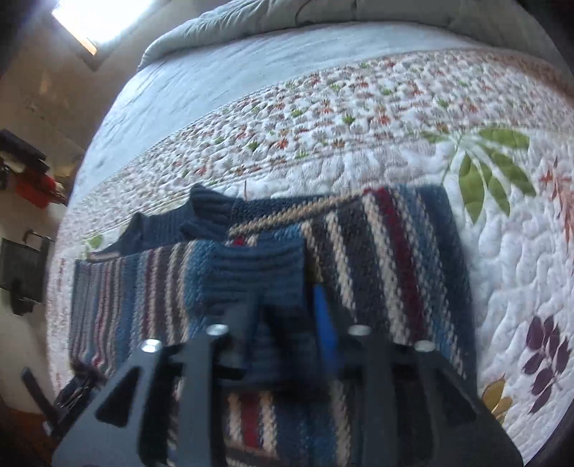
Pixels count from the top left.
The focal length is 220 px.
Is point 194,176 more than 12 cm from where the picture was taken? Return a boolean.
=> True
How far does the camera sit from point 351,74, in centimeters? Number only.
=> 19.7
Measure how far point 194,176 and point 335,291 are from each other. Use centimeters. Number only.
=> 20.1
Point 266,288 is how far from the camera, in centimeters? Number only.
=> 12.4
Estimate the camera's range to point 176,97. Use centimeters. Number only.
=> 39.5
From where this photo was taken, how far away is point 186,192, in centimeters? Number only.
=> 22.4
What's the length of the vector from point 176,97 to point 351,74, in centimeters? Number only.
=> 41.5
